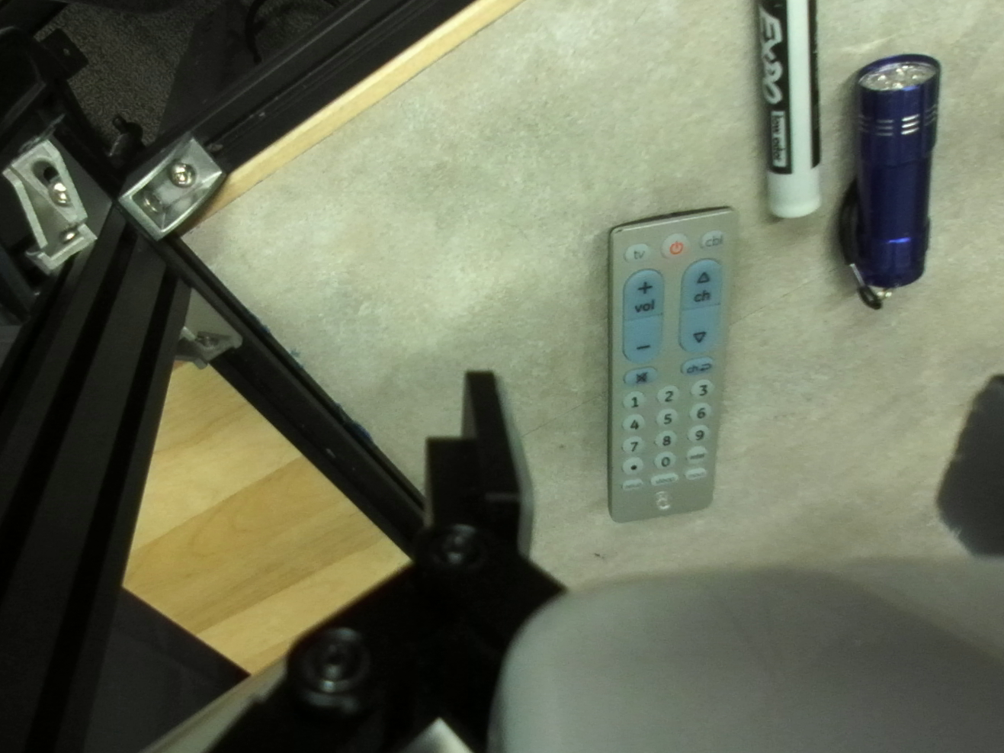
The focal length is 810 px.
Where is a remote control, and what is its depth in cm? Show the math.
Position in the image: (671, 370)
Opposite edges: (609, 364), (724, 364)
Size in pixels = 724 - 609 = 115 px
Physical size ≈ 4.9 cm
Distance from the camera = focal length * physical size / size in pixels = 810 * 4.9 / 115 = 34.5 cm
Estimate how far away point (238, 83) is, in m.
0.283
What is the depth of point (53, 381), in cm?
20.6
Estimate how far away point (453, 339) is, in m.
0.346
